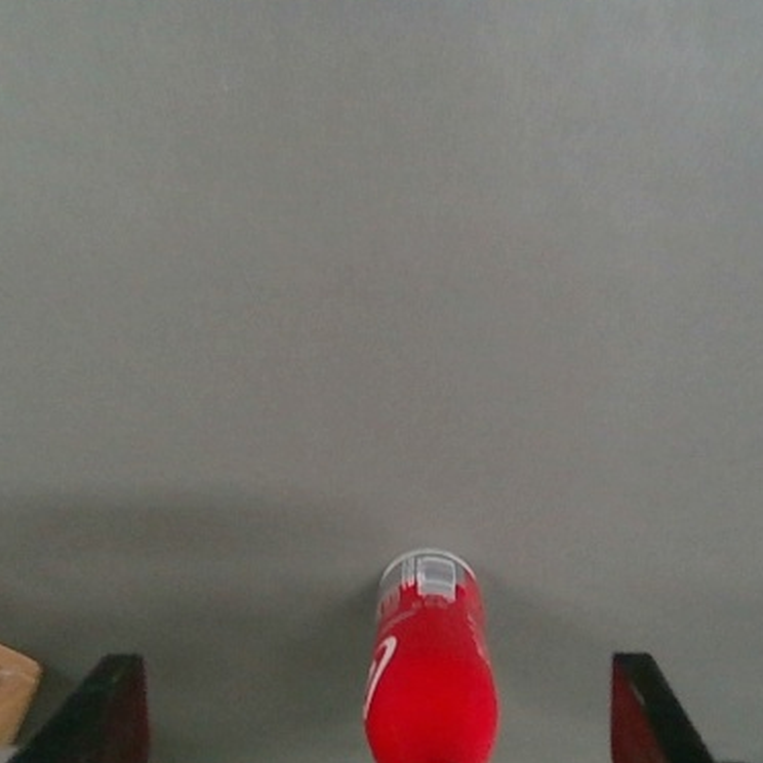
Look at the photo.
* **the bottle left/right from fingers:** 0.5 in to the right.
* **tool tip to the bottle along axis:** 4.7 in.
